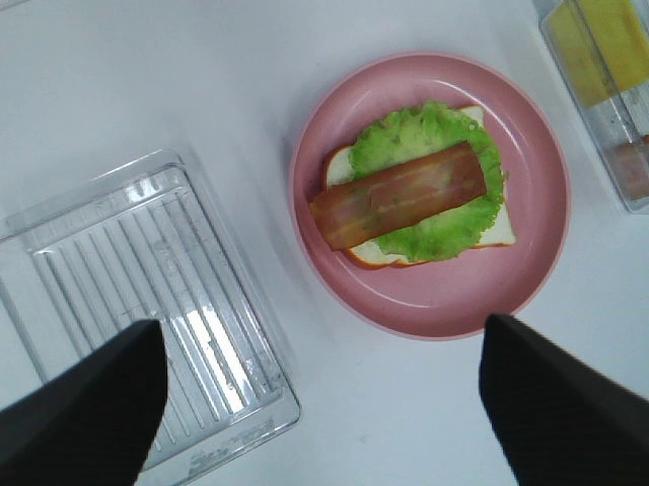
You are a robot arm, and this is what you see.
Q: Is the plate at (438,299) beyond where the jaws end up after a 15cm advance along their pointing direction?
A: yes
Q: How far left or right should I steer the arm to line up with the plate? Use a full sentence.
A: The lateral shift required before the jaws line up with the plate is 9.2cm right.
